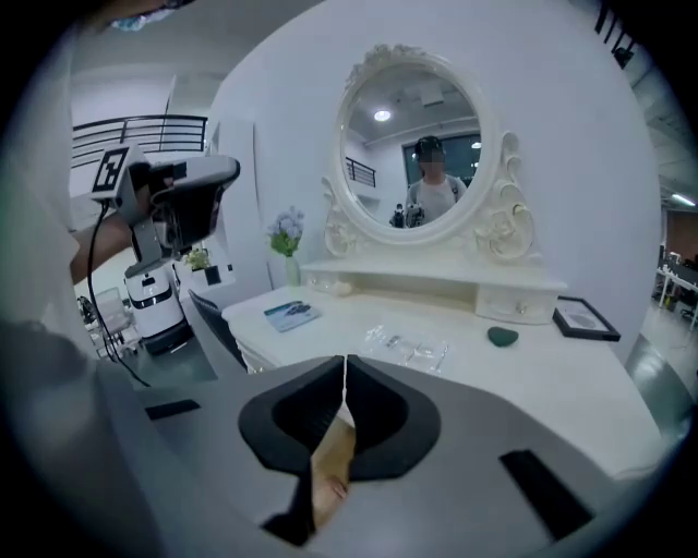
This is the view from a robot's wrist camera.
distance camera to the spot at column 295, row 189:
73 centimeters
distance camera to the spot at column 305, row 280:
66 centimeters
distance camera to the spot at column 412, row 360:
22 centimeters
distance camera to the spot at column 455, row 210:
36 centimeters
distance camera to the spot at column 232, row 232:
90 centimeters
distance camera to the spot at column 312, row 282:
58 centimeters
